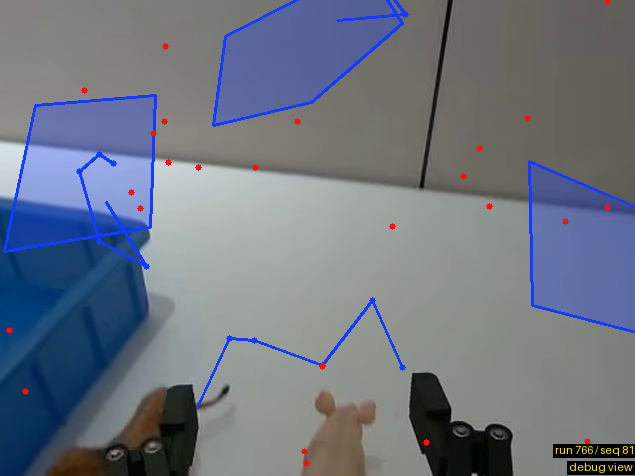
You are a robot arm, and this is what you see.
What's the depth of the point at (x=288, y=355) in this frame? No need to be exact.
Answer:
About 34 centimeters from the camera.
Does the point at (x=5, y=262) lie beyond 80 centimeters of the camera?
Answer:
No.
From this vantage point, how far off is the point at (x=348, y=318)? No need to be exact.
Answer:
I'd estimate 37 centimeters.
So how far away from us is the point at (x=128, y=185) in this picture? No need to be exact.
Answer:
The point at (x=128, y=185) sits about 53 centimeters away.
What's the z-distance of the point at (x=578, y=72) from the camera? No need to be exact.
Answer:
It's 46 centimeters away.
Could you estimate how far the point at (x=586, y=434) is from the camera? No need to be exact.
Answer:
Depth: 30 centimeters.
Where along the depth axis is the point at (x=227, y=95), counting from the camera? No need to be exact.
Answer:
It's 55 centimeters away.
